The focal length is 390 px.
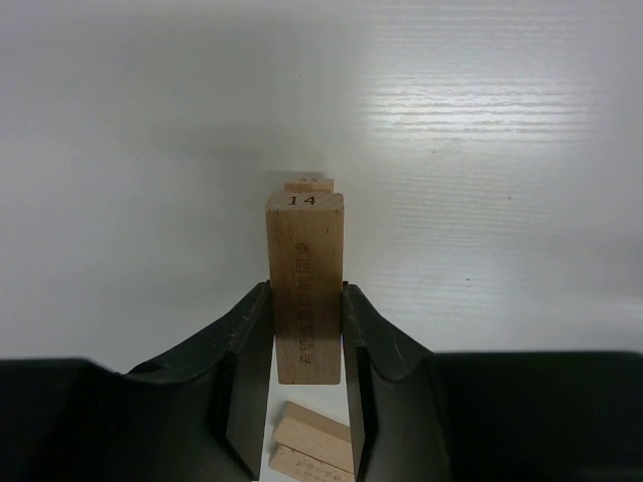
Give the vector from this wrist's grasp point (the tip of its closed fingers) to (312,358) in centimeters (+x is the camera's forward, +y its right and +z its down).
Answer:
(0.1, 0.2, 2.6)

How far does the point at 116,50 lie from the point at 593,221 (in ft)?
0.905

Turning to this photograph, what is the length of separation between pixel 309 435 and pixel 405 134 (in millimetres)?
207

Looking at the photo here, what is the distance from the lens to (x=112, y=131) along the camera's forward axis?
0.703 ft

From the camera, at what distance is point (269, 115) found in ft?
0.686

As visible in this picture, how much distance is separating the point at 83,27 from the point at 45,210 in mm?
106

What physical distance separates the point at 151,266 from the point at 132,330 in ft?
0.167

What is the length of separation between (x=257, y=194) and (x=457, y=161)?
0.369ft

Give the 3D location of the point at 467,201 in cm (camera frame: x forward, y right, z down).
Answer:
(22.2, 8.0, -2.3)

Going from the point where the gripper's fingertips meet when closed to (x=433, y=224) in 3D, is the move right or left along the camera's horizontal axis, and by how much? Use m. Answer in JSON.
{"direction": "right", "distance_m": 0.069}

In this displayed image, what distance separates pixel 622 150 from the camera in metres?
0.209

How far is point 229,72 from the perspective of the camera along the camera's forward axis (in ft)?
0.664

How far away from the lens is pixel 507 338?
25.2cm

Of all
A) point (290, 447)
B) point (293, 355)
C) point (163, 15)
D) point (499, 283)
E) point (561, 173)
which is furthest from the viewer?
point (290, 447)

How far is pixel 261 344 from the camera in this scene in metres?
0.111

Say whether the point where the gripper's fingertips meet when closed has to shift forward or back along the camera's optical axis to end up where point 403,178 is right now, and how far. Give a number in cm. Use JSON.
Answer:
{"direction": "forward", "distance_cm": 6.9}

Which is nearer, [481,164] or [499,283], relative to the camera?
[481,164]

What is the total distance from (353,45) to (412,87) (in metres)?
0.037

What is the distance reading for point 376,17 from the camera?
0.191 metres

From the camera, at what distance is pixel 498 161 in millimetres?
214

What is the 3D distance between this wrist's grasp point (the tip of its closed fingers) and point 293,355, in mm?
25

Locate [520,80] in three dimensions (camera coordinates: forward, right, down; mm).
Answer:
(199, 100, -82)

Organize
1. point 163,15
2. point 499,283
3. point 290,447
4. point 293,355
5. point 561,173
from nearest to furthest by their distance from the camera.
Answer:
point 293,355 → point 163,15 → point 561,173 → point 499,283 → point 290,447

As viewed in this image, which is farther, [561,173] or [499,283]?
[499,283]

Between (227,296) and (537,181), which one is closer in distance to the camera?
(537,181)

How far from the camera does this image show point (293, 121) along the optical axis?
0.210 m

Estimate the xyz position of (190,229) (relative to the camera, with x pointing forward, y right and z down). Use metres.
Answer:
(0.233, -0.080, -0.007)
